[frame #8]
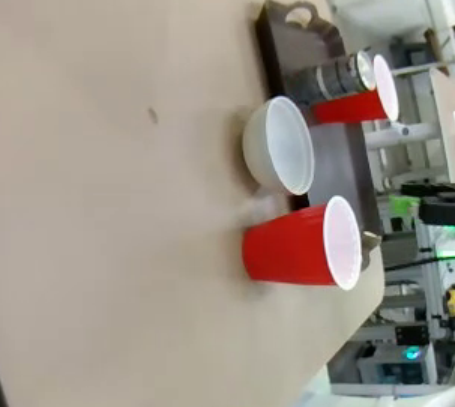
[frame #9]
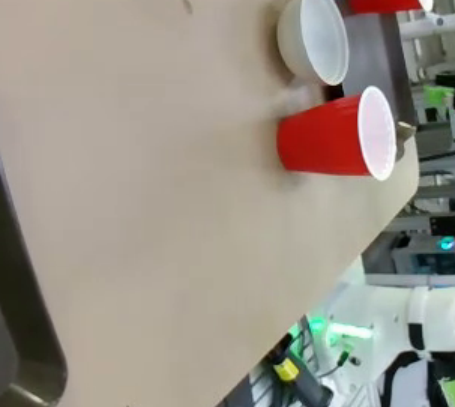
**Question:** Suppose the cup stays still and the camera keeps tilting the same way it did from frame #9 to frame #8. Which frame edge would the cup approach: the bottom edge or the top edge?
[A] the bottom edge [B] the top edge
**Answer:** [A] the bottom edge

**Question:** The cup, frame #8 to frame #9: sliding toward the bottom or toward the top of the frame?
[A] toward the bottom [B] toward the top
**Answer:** [B] toward the top

